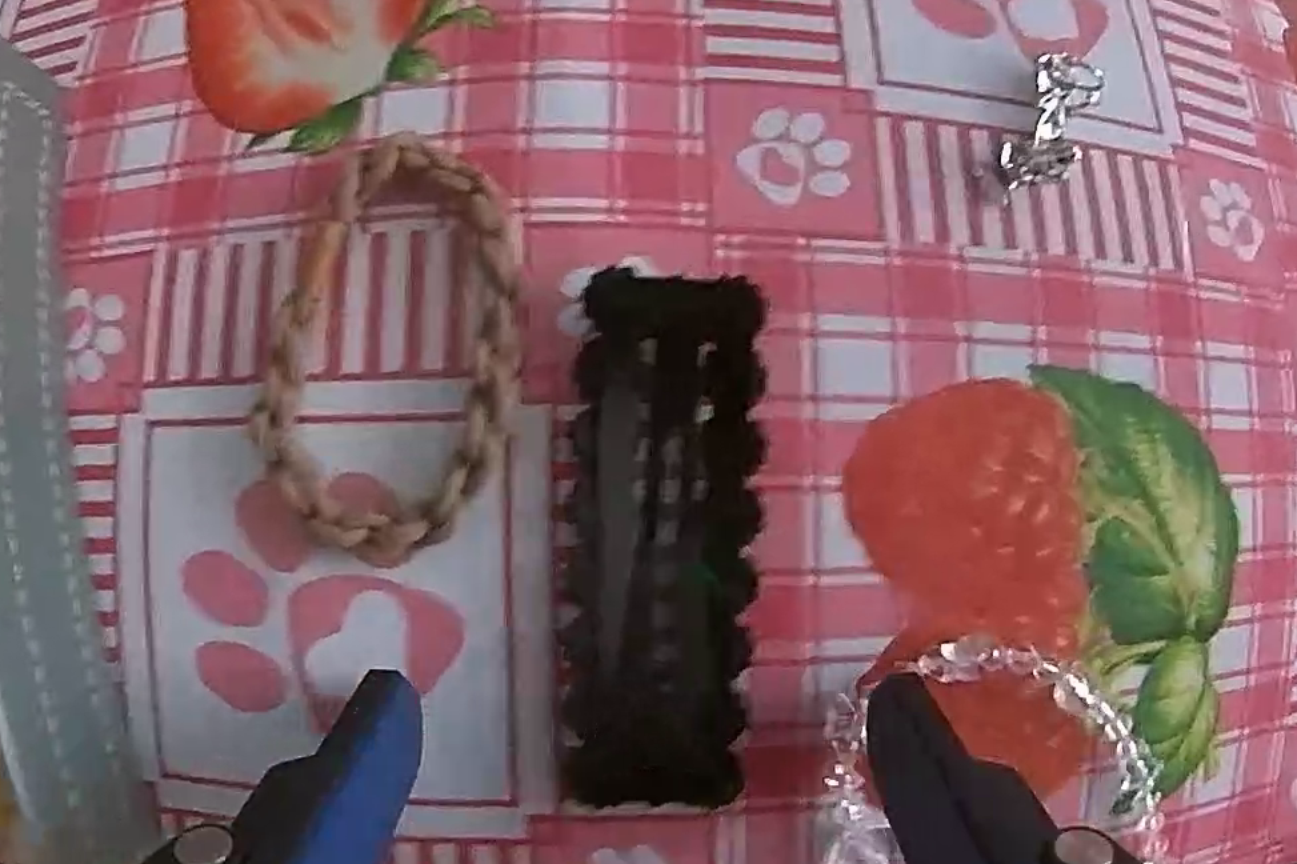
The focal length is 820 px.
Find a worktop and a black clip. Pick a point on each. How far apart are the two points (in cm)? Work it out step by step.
Worktop: pixel (897, 226), depth ~ 13.1 cm
Black clip: pixel (659, 540), depth ~ 12.3 cm
Gap in the image plane ~ 6.6 cm
Depth gap = 13.1 - 12.3 = 0.8 cm
Total distance = sqrt(gap in the image plane**2 + depth gap**2) = sqrt(6.6**2 + 0.8**2) = 6.6 cm
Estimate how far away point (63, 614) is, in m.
0.108
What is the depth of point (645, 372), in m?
0.121
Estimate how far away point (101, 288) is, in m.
0.124
